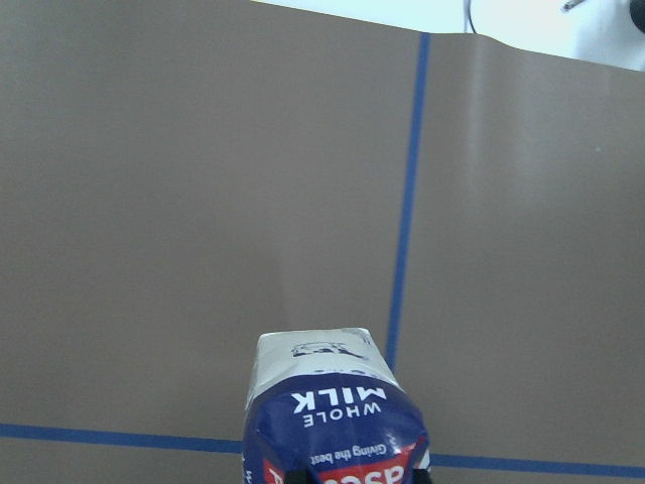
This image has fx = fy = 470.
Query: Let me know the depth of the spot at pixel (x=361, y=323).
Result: The spot at pixel (x=361, y=323) lies at roughly 41.6 cm from the camera.
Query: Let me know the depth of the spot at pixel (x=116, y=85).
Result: The spot at pixel (x=116, y=85) lies at roughly 41.4 cm from the camera.
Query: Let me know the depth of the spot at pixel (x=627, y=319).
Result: The spot at pixel (x=627, y=319) lies at roughly 44.7 cm from the camera.
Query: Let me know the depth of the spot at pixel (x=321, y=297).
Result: The spot at pixel (x=321, y=297) lies at roughly 41.4 cm from the camera.
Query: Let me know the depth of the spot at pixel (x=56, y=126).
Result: The spot at pixel (x=56, y=126) lies at roughly 40.3 cm from the camera.
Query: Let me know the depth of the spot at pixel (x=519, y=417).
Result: The spot at pixel (x=519, y=417) lies at roughly 42.1 cm from the camera.
